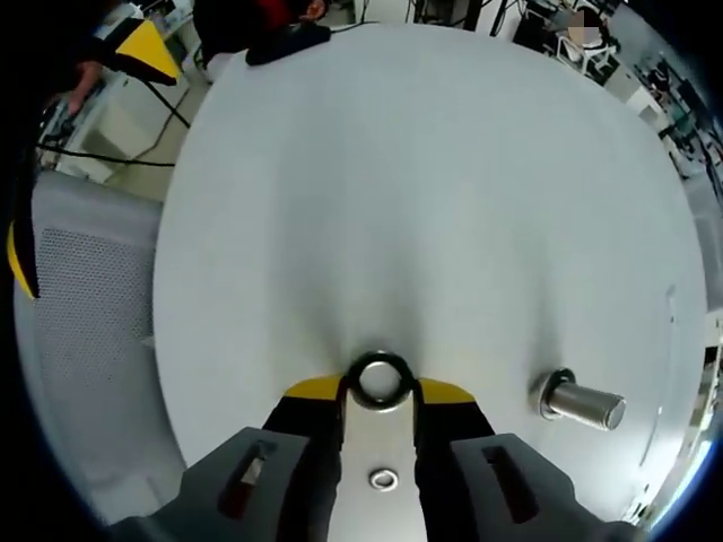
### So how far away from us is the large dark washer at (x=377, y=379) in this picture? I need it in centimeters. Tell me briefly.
I'd say 12.0 cm.

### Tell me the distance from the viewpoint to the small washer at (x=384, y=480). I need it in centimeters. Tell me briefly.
The small washer at (x=384, y=480) sits about 10.7 cm away.

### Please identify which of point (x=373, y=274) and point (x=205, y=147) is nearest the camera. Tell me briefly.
Point (x=373, y=274) is closest.

